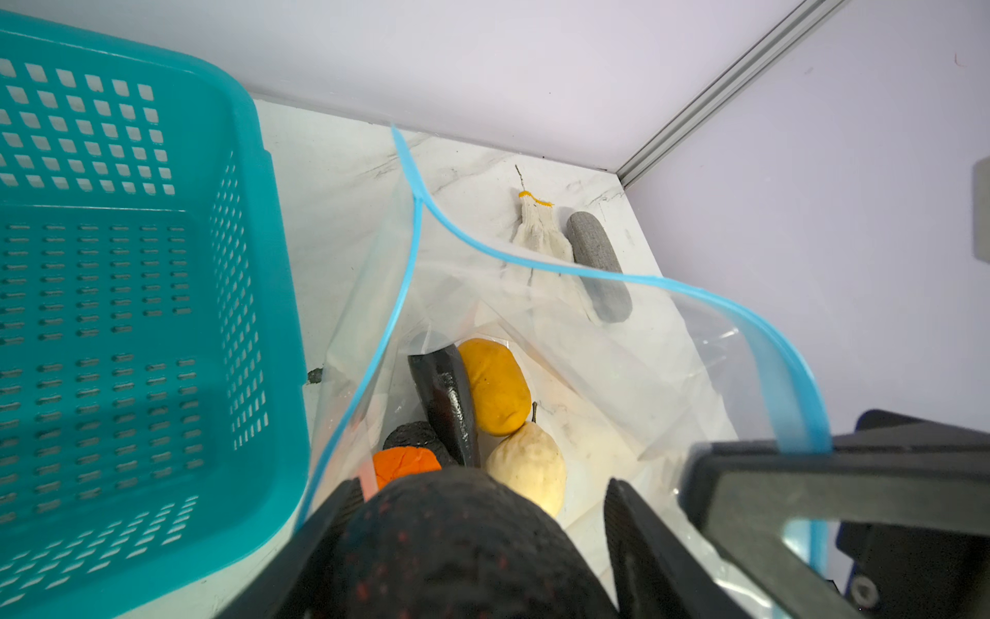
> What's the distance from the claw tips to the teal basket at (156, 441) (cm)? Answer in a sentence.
The gap from the gripper tips to the teal basket is around 23.9cm.
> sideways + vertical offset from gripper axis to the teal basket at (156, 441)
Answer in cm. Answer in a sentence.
In gripper coordinates, pointing the fingers straight at the teal basket at (156, 441) calls for a shift of 20.3cm to the left and 8.0cm down.
